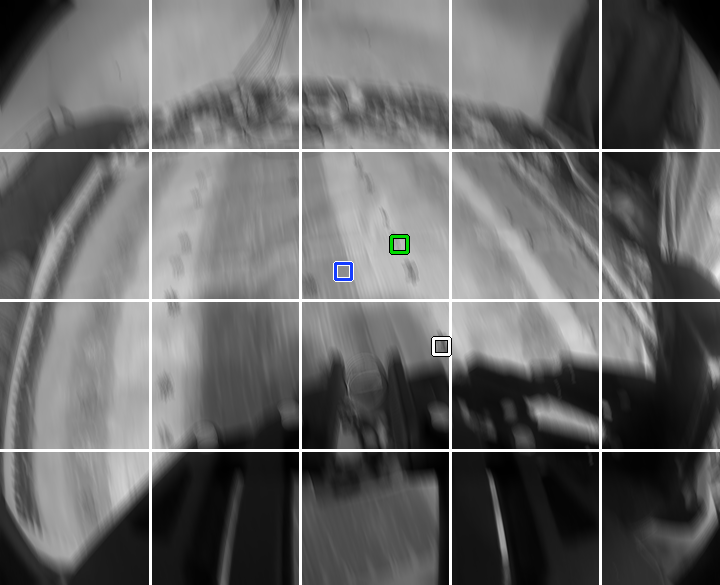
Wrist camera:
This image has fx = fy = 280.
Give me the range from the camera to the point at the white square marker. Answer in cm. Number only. 32.8
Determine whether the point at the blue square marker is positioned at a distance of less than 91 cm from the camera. Yes
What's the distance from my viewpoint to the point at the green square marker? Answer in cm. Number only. 42.0
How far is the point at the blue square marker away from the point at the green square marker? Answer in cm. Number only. 10.4
